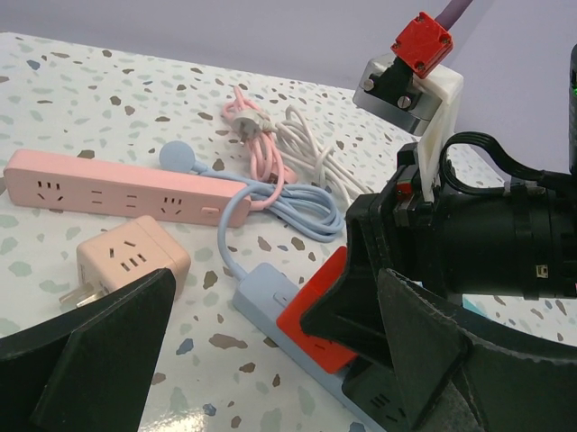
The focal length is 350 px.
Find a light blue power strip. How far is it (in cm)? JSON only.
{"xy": [263, 294], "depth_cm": 29.5}
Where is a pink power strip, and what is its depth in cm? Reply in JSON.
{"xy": [45, 180], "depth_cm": 28.1}
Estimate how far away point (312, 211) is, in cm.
43.3
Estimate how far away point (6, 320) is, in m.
0.24
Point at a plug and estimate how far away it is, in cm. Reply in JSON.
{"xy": [121, 256], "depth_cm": 23.7}
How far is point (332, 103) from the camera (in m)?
0.67
